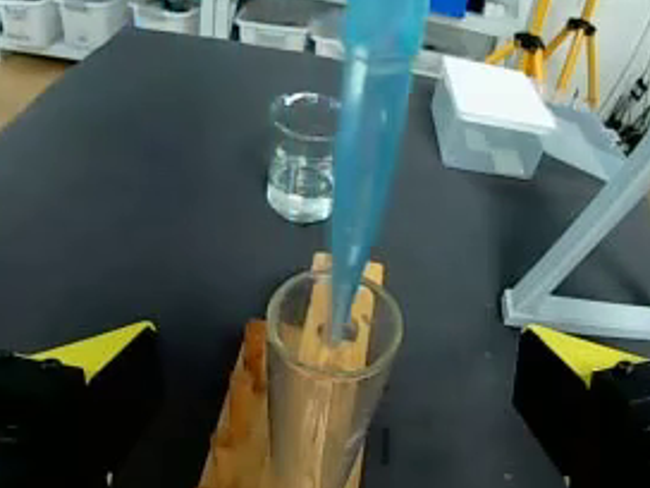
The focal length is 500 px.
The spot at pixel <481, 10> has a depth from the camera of 166.3 centimeters.
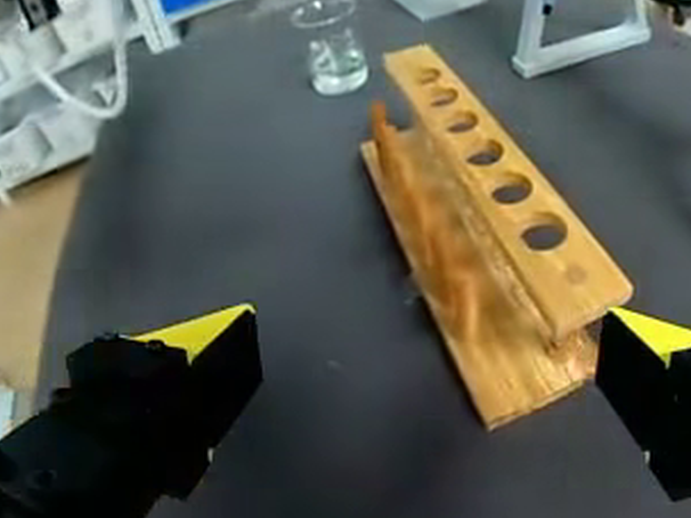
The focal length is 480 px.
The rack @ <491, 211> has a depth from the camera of 20.5 centimeters.
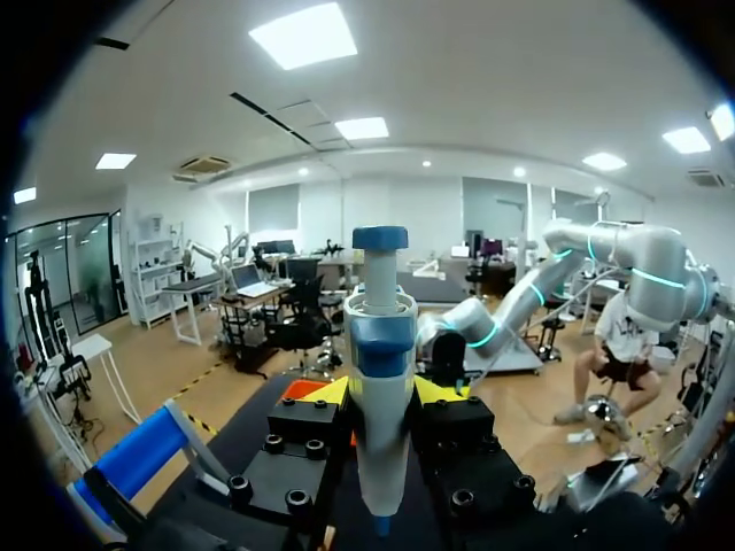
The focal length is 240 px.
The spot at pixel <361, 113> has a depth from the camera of 221.0 centimeters.
